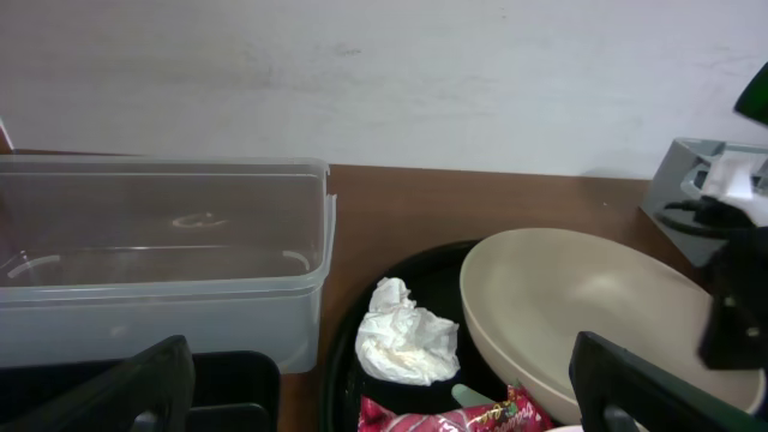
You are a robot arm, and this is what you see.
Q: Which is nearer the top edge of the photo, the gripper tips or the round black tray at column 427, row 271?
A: The round black tray at column 427, row 271 is closer to the top edge than the gripper tips.
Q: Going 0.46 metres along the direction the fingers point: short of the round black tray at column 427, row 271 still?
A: No
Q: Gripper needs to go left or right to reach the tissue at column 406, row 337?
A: It's right for the tissue at column 406, row 337.
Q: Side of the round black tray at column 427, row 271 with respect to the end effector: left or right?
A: The round black tray at column 427, row 271? right.
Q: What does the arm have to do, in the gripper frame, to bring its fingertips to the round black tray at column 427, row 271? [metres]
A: The gripper should go 0.040 metres to the right, 0.150 metres down and 0.257 metres forward.
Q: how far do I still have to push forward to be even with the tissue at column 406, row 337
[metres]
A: 0.149 metres along the approach axis.
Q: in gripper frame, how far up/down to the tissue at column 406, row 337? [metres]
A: The up/down move of the end effector in its own frame that lines it up with the tissue at column 406, row 337 is 0.136 metres down.
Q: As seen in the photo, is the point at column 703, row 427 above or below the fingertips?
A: In the photo, the point at column 703, row 427 is below the fingertips.
